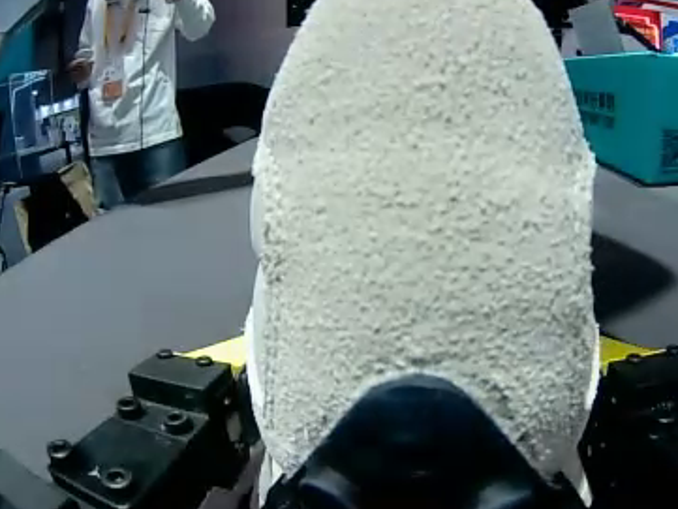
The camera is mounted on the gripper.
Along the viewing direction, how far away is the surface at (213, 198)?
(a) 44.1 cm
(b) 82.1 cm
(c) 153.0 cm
(a)
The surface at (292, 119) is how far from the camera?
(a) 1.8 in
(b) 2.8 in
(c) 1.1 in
(b)
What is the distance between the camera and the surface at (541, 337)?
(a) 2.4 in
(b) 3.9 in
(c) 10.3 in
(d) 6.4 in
(a)
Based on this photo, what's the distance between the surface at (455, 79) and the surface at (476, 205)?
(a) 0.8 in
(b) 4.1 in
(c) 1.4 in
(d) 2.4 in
(a)
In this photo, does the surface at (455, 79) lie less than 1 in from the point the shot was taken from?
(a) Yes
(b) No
(b)
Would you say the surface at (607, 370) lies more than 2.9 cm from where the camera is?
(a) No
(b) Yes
(b)
